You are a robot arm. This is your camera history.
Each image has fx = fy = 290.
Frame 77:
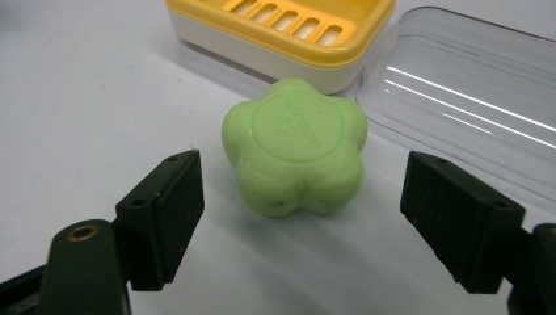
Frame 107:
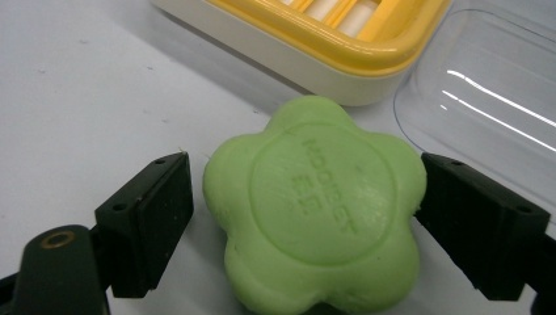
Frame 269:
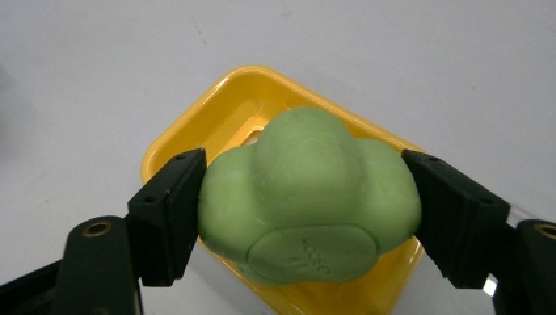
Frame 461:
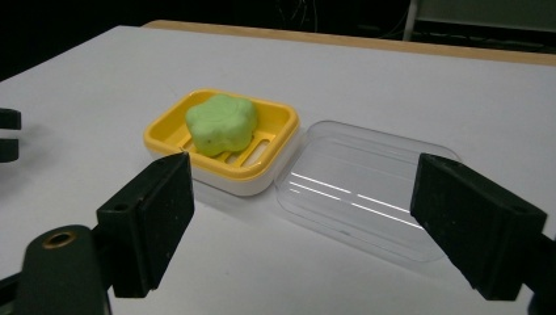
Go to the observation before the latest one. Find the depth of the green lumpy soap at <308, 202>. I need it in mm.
About 64 mm

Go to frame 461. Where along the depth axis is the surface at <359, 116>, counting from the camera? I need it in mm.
About 301 mm

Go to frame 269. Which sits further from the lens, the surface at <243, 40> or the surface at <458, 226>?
The surface at <243, 40>

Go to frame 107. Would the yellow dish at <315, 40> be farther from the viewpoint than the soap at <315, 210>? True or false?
True

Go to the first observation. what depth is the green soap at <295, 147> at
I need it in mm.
About 111 mm

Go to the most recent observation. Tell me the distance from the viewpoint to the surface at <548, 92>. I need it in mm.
About 292 mm

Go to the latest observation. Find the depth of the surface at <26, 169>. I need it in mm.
About 300 mm

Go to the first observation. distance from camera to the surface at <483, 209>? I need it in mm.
About 66 mm

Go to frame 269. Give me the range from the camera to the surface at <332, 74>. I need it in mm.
About 202 mm

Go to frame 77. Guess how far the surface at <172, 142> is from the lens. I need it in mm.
About 155 mm

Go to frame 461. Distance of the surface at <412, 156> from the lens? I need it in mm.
About 250 mm

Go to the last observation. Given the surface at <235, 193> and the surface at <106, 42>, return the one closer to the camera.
The surface at <235, 193>

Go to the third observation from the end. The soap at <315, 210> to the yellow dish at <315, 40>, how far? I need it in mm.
About 57 mm

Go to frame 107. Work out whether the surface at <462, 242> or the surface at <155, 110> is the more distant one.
The surface at <155, 110>

